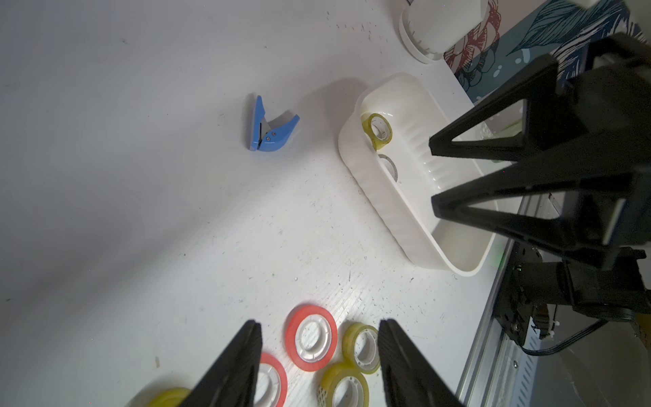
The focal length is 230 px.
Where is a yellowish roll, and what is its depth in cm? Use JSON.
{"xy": [342, 375], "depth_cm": 22.4}
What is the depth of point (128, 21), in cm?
23.4
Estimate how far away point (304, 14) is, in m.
0.353
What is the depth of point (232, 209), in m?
0.231
